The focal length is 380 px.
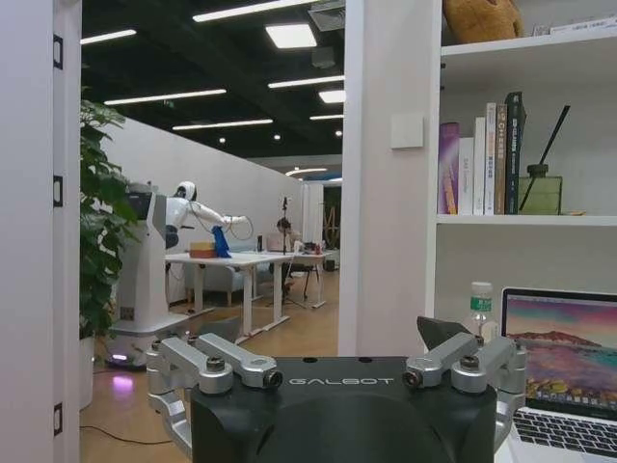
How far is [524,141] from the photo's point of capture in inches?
37.26

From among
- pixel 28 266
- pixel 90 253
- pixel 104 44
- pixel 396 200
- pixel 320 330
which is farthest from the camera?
pixel 104 44

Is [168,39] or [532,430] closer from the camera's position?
[532,430]

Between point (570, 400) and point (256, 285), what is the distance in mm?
5020

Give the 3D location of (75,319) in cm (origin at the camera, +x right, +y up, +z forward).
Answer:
(-97.0, -34.9, 158.1)

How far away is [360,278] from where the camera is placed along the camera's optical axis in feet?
3.598

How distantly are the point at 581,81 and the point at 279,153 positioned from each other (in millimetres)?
6493

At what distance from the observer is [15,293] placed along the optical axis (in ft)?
4.560

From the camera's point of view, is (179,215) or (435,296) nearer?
(435,296)

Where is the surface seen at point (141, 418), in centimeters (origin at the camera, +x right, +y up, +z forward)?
(-90.3, -98.6, 205.1)

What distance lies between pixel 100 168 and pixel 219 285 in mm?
2721

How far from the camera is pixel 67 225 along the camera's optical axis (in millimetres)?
1531

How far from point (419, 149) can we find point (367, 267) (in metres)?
0.356

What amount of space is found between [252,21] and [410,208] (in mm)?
5073

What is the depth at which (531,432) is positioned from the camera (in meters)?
0.575

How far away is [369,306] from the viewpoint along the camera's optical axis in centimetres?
109.1

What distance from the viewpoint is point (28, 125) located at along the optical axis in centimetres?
140.0

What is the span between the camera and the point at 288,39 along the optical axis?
5.152m

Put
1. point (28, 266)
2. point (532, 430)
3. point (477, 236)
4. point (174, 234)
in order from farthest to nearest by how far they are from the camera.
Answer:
point (174, 234) → point (28, 266) → point (477, 236) → point (532, 430)

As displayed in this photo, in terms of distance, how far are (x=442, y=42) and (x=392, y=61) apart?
0.223 metres

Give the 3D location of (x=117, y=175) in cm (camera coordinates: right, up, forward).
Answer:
(-108.0, 34.6, 214.6)

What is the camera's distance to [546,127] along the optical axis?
93.0 centimetres

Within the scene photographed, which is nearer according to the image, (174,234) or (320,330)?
(174,234)
